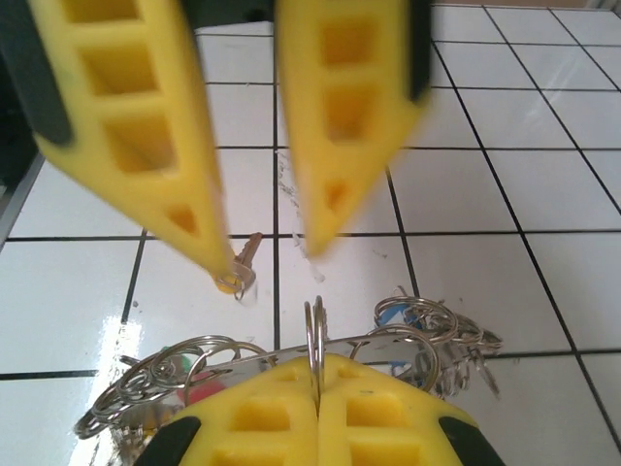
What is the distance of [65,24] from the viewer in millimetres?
59

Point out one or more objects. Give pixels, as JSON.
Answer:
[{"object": "key", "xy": [238, 271]}]

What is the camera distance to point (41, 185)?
12.20 inches

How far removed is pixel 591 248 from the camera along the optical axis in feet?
1.008

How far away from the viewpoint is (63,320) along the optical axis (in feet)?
0.809

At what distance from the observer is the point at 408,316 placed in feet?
0.848

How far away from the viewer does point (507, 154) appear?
0.366 metres

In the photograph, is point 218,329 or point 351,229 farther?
point 351,229

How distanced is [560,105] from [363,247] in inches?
12.09

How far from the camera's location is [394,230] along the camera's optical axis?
305 millimetres

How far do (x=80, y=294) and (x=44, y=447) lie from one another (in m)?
0.092

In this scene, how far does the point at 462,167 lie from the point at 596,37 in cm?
36.1

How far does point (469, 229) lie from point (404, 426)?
273 millimetres

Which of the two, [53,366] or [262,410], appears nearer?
[262,410]

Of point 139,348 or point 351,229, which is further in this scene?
point 351,229

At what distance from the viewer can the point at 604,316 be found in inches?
10.69

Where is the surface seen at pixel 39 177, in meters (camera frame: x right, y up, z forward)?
(-0.225, 0.050, 0.314)

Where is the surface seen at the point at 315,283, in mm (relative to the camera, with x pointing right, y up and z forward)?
(4, -33, 274)
